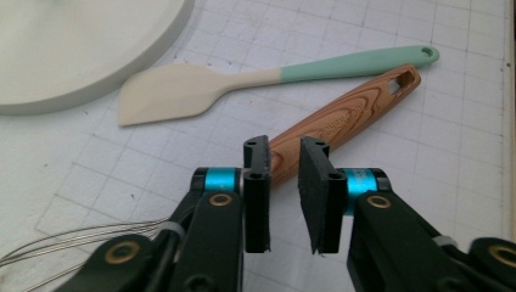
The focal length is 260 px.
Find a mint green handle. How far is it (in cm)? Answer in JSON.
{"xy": [371, 62], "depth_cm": 16.8}
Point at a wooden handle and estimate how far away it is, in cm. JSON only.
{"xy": [338, 121], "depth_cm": 14.0}
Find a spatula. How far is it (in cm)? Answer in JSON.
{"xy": [170, 91], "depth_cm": 16.8}
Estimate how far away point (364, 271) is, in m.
0.066
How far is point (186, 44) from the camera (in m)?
0.186
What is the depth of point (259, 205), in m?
0.076
